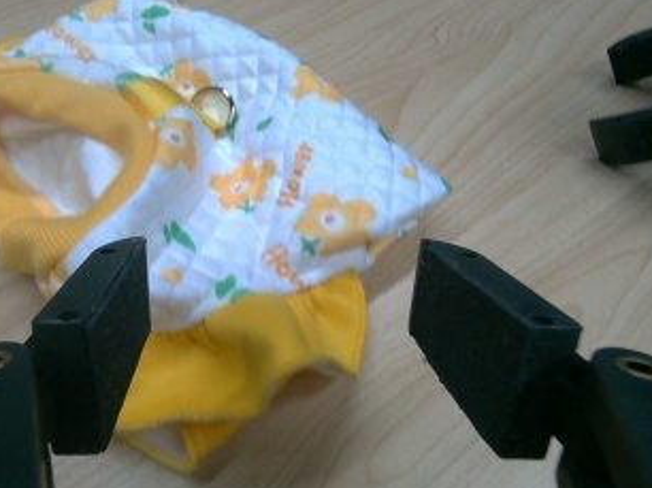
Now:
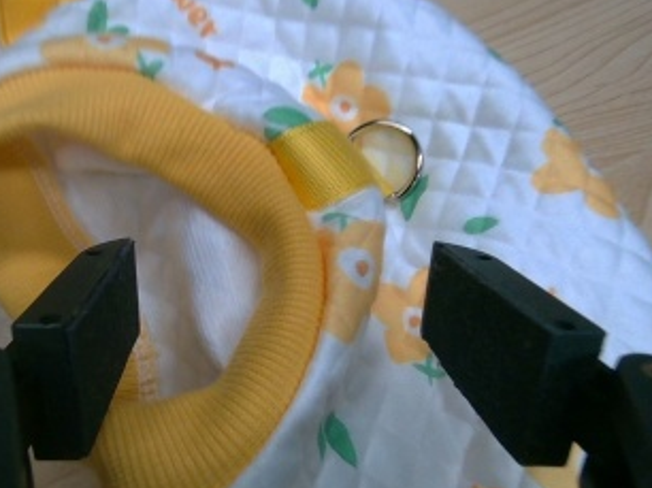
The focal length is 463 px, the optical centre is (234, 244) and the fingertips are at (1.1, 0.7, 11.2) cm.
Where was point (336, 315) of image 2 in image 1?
[159, 156]
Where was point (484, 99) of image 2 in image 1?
[260, 60]
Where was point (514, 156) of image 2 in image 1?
[280, 85]
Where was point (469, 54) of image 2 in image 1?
[247, 38]
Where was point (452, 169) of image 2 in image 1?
[250, 103]
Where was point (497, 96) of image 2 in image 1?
[267, 57]
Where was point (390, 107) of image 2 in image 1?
[210, 78]
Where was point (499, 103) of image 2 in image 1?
[268, 60]
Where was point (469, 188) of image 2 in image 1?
[259, 108]
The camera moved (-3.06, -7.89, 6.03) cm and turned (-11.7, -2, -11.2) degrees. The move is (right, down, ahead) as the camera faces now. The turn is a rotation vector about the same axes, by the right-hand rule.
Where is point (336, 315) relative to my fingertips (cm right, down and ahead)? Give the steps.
Same point in image 1: (159, 156)
Lens distortion: small
Without the rotation = (159, 156) rotated by (11.7, 2, 11.2) degrees = (200, 41)
Parallax in y = 41 - 315 = -274 px
Pixels from centre = 41 - 244 = -203 px
Depth = (focal length · move down - pixels from centre · move ahead) / parallax = (463 · (-7.89) - (-203) · 6.03) / (-274) = (-3653.07 - (-1224.09)) / (-274) = -2428.98 / (-274) = 8.9 cm
Right of the camera = (x - centre x) · depth / focal length = (336 - 234) · 8.9 / 463 = 2.0 cm
Down from the camera = (y - centre y) · depth / focal length = (315 - 244) · 8.9 / 463 = 1.4 cm
From the fingertips = (right, down, depth) - fingertips = (2.0, 1.4, 8.9) - (1.1, 0.7, 11.2) = (0.9, 0.7, -2.3) cm
Would closing now pinch that exact spot? yes
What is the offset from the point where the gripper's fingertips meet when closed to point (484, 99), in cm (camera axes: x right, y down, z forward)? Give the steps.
Same point in image 1: (260, 60)
Lens distortion: small
Without the rotation = (260, 60) rotated by (11.7, 2, 11.2) degrees = (329, -50)
Parallax in x = 329 - 484 = -155 px
Pixels from centre = 329 - 234 = 95 px
Depth = (focal length · move right - pixels from centre · move ahead) / parallax = (463 · (-3.06) - 95 · 6.03) / (-155) = (-1416.78 - 572.85) / (-155) = -1989.63 / (-155) = 12.8 cm
Right of the camera = (x - centre x) · depth / focal length = (484 - 234) · 12.8 / 463 = 6.9 cm
Down from the camera = (y - centre y) · depth / focal length = (99 - 244) · 12.8 / 463 = -4.0 cm
From the fingertips = (right, down, depth) - fingertips = (6.9, -4.0, 12.8) - (1.1, 0.7, 11.2) = (5.8, -4.7, 1.6) cm
Would closing now pinch that exact spot? no
